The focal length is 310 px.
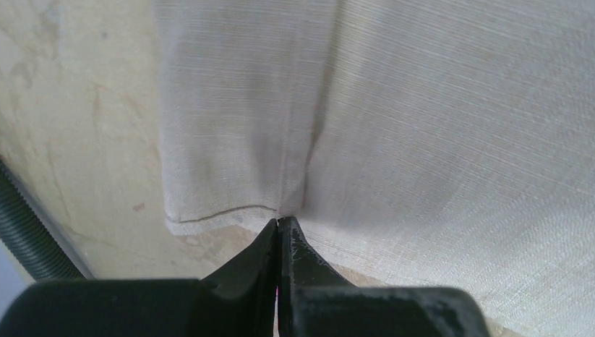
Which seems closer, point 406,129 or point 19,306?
point 19,306

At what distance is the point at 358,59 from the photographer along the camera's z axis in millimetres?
107

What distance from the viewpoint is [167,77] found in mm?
135

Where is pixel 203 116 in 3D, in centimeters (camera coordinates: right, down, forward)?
(-4.2, -2.4, 14.1)

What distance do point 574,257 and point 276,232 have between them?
4.73 inches

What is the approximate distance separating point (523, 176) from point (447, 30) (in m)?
0.060

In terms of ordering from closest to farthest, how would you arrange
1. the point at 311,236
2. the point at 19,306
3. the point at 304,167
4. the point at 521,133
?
the point at 19,306, the point at 521,133, the point at 304,167, the point at 311,236

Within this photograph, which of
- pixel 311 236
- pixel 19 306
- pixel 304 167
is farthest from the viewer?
pixel 311 236

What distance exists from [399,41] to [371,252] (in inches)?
3.95

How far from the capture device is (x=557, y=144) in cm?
10.2

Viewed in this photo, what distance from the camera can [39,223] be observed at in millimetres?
235

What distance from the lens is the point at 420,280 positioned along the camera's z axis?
154mm

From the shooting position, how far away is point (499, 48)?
0.093 m

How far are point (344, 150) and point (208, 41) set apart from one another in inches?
2.71

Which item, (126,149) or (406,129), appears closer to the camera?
(406,129)

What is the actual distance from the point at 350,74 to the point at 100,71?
0.117 metres

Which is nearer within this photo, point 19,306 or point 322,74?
point 19,306

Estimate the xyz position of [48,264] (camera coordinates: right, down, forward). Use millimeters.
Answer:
(-194, 75, 240)

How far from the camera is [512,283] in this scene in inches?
5.45

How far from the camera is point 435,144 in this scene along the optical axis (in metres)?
0.115

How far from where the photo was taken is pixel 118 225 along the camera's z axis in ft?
0.710

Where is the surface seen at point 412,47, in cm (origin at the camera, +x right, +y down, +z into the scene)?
(3.7, -3.9, 10.0)

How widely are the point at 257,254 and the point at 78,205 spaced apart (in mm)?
186
